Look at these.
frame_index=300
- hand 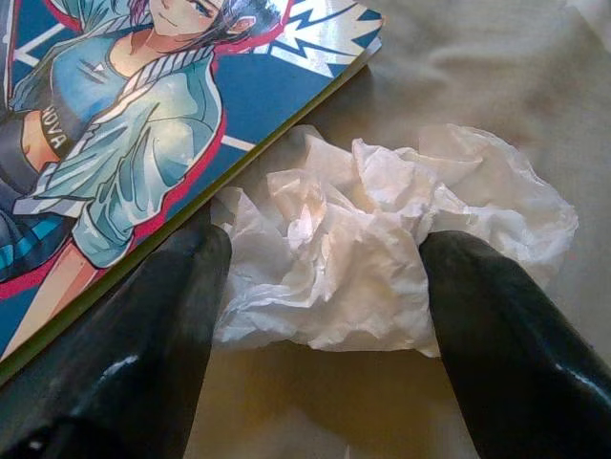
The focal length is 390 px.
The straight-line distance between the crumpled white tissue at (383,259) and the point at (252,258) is 3.4 cm.
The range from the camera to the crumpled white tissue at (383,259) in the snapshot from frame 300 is 9.0 cm.
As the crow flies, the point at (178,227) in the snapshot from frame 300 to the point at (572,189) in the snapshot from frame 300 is 13.3 cm.
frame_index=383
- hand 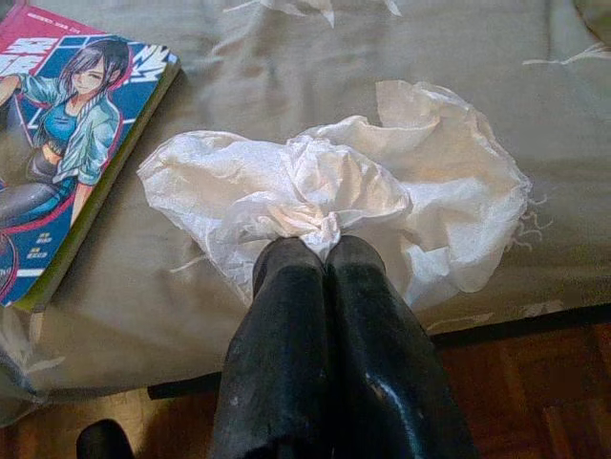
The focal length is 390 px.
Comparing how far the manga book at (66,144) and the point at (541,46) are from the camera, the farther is the point at (541,46).
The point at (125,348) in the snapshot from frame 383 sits 28.9 cm from the camera.
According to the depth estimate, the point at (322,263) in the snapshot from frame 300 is 9.5 cm from the camera.
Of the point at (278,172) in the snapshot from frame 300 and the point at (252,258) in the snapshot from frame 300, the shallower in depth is the point at (252,258) in the snapshot from frame 300.
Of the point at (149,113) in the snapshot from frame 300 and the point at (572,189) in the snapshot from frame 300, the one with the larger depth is the point at (572,189) in the snapshot from frame 300.
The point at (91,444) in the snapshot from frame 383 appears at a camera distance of 60.8 cm.
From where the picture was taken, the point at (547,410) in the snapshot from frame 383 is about 70.9 cm away.
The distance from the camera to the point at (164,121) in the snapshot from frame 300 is 11.1 cm.
